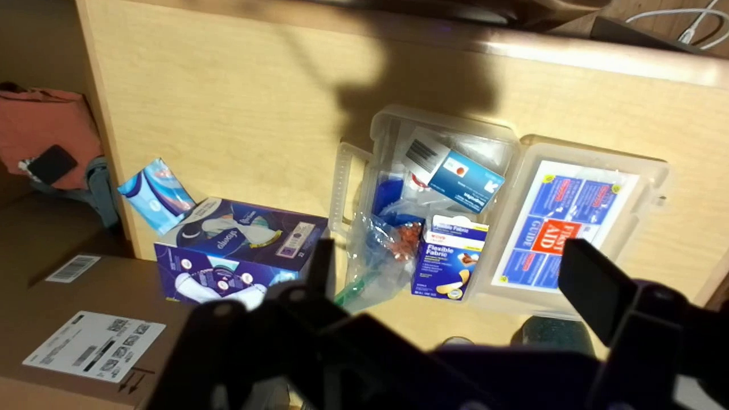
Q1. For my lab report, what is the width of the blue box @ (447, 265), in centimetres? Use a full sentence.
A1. For the blue box @ (447, 265), the width is 8 cm.

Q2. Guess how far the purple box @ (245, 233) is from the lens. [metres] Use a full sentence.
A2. Along the camera's viewing axis, the purple box @ (245, 233) is 0.57 m out.

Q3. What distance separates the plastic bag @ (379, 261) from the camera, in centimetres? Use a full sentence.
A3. The depth of the plastic bag @ (379, 261) is 55 cm.

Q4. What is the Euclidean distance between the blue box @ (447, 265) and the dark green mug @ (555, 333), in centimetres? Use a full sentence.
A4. The Euclidean distance from the blue box @ (447, 265) to the dark green mug @ (555, 333) measures 21 cm.

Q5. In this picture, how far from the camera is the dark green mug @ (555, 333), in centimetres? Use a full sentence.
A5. The dark green mug @ (555, 333) lies at roughly 61 cm from the camera.

